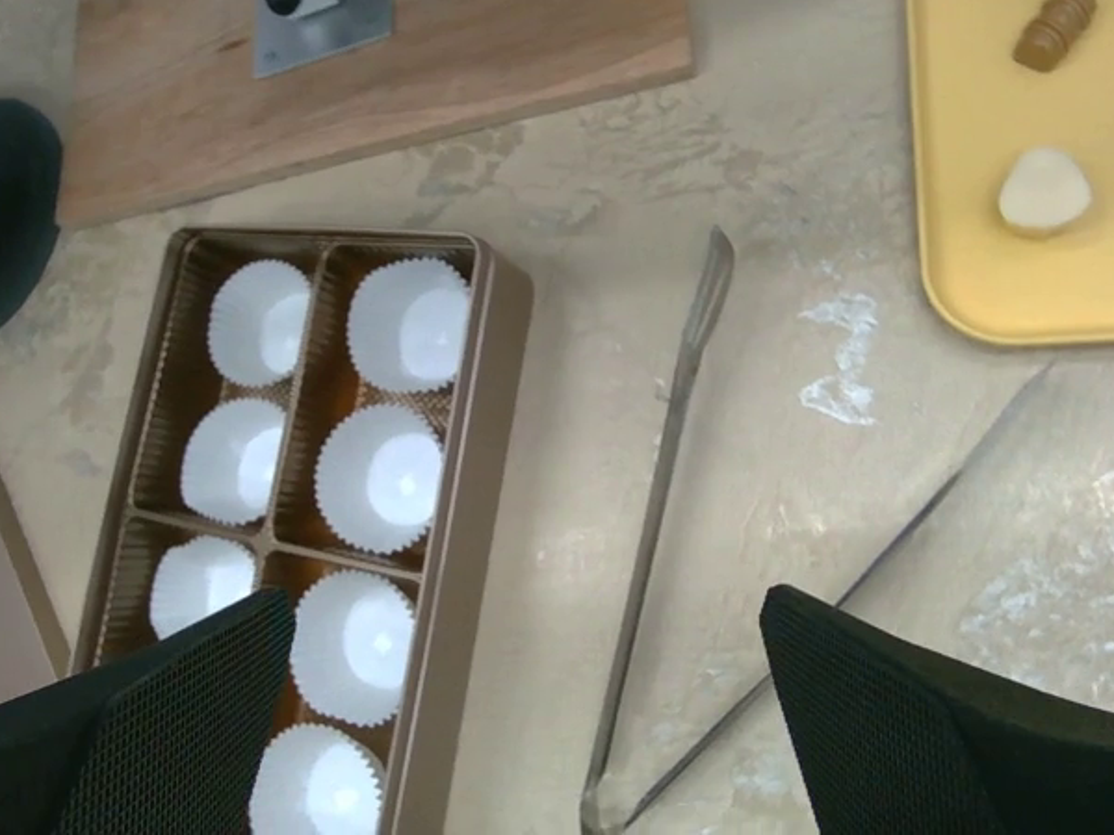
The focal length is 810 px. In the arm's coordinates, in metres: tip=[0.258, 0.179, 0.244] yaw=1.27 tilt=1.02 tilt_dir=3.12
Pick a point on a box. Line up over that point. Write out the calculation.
Box: pixel (472, 501)
Spot straight below the gripper: (746, 590)
Gap right in the picture ≈ -0.117 m
Gap up in the picture ≈ 0.041 m
Picture right, in the arm's axes = (cos(yaw), sin(yaw)) = (cos(1.27), sin(1.27)) = (0.296, 0.955)
Picture up, in the arm's axes = (-sin(yaw), cos(yaw)) = (-0.955, 0.296)
Move = gap right × picture right + gap up × picture up = -0.117 × (0.296, 0.955) + 0.041 × (-0.955, 0.296) = (-0.074, -0.100) m
Goal = tip + move = (0.258, 0.179) + (-0.074, -0.100) = (0.184, 0.079) m
Distance to move = √((-0.074)² + (-0.100)²) = 0.124 m
Lined up already (within 0.02 m)? 0.124 ≥ 0.02, so no
